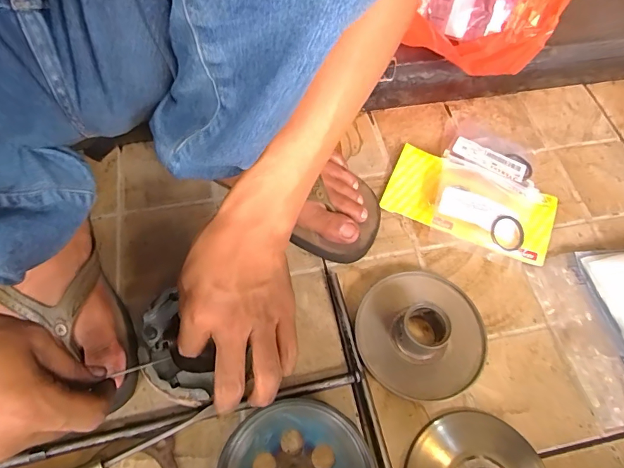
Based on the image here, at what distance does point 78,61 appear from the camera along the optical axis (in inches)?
11.01

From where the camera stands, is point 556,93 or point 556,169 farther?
point 556,93

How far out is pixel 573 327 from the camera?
0.396 meters

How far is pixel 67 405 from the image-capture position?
0.249m

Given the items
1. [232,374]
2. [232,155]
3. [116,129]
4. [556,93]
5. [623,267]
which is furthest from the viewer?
[556,93]

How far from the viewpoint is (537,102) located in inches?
21.48

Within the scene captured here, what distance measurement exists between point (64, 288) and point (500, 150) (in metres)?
0.479

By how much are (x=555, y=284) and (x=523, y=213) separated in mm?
81

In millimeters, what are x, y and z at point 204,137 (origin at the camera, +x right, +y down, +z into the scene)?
(-76, -68, 296)

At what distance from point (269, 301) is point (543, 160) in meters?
0.382

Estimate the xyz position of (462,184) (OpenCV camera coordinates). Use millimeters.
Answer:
(164, -54, 453)

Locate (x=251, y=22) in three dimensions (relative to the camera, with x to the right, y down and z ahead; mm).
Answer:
(-26, -92, 182)

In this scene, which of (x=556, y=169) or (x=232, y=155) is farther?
(x=556, y=169)

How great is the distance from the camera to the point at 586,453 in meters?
0.349

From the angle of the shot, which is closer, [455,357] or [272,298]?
[272,298]

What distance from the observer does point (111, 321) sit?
0.360 metres

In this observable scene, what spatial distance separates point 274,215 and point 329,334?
0.447 feet

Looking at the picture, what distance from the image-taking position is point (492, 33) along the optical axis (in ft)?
1.717

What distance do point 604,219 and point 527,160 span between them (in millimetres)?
104

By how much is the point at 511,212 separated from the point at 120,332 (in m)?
0.400

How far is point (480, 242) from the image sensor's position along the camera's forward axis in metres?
0.438

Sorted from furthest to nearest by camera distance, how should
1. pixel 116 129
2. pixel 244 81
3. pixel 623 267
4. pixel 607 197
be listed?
pixel 607 197
pixel 623 267
pixel 116 129
pixel 244 81

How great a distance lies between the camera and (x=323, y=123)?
1.016 feet
